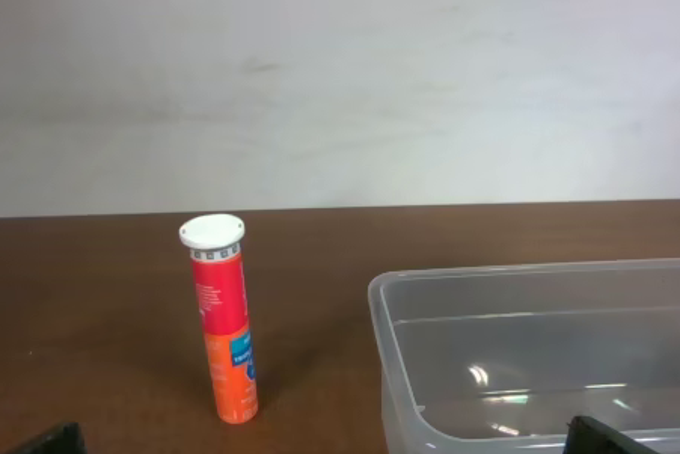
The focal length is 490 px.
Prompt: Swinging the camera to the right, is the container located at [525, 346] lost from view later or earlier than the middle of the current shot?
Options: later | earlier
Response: later

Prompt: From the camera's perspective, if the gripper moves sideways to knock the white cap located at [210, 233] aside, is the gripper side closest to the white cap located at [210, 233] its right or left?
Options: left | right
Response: left

